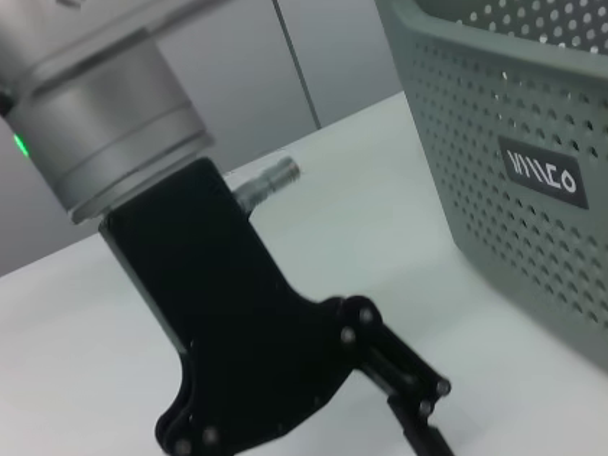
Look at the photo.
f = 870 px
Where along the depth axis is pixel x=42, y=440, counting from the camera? around 0.497 meters
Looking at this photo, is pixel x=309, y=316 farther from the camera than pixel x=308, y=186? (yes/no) no
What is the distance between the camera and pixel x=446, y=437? around 0.387 meters
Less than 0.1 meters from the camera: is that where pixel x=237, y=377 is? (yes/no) no
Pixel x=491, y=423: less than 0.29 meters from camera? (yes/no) no
